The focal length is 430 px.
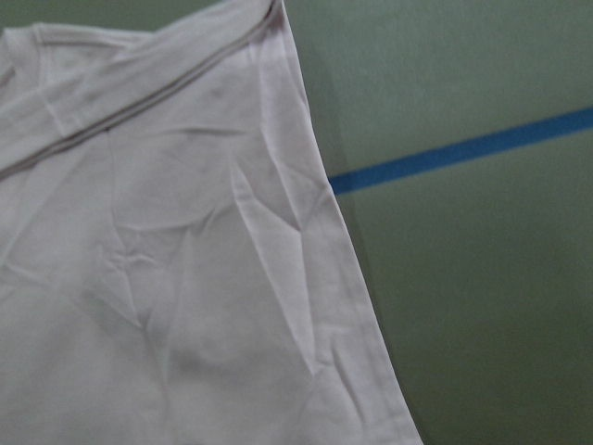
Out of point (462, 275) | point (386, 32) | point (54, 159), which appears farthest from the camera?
point (54, 159)

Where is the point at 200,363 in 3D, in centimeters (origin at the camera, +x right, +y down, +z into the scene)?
(-4.7, 7.0, 20.9)

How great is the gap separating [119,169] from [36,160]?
5.3 cm

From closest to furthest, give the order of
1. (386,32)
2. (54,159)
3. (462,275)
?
1. (462,275)
2. (386,32)
3. (54,159)

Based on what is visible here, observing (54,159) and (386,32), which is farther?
(54,159)

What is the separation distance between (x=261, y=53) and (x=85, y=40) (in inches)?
4.18

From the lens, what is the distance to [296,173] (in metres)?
0.21

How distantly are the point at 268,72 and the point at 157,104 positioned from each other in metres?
0.06

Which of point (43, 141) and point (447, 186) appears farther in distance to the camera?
point (43, 141)

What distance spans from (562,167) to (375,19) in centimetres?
11.5

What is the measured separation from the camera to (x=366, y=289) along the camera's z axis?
0.20 m

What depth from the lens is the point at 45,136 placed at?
24.0cm

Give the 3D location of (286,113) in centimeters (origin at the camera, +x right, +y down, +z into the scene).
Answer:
(-0.5, -5.4, 21.4)

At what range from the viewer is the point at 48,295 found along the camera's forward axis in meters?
0.23

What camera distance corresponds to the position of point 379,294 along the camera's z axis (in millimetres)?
201

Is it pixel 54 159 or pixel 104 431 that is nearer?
pixel 104 431

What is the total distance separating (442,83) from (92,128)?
0.19 meters

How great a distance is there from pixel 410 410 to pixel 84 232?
0.18m

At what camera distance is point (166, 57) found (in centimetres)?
23.3

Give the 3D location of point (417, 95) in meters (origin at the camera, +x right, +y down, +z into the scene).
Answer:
(0.059, -0.061, 0.210)

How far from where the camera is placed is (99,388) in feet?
0.71

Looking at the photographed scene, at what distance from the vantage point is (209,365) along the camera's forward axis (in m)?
0.21

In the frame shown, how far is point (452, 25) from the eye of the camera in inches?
8.32
